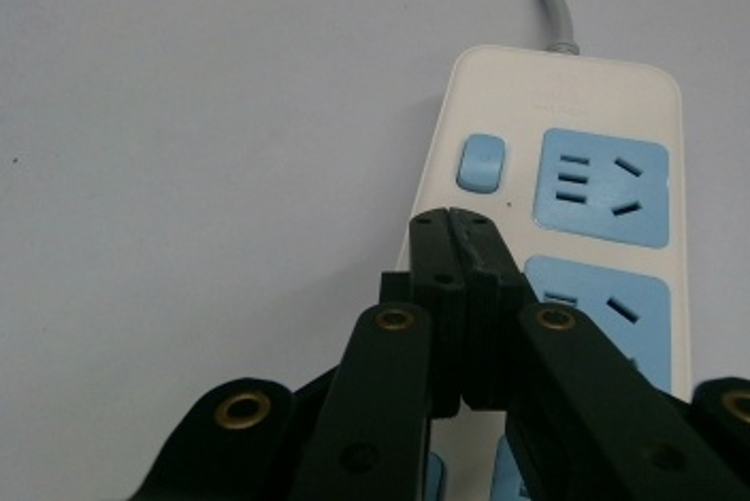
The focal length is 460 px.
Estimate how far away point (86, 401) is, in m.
0.136
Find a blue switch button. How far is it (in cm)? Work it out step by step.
Pixel: (482, 160)
Edge pixels: (460, 158), (500, 168)
Apparent size = √((500 − 460)² + (168 − 158)²) = 41 px
True size ≈ 1.1 cm
Distance from the camera = focal length × true size ÷ apparent size = 460 × 1.1 ÷ 41 = 12.3 cm
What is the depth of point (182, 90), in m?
0.193
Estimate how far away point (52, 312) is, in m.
0.150
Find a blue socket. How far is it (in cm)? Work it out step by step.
Pixel: (604, 186)
Edge pixels: (537, 177), (668, 197)
Apparent size = √((668 − 537)² + (197 − 177)²) = 133 px
True size ≈ 3.4 cm
Distance from the camera = focal length × true size ÷ apparent size = 460 × 3.4 ÷ 133 = 11.8 cm
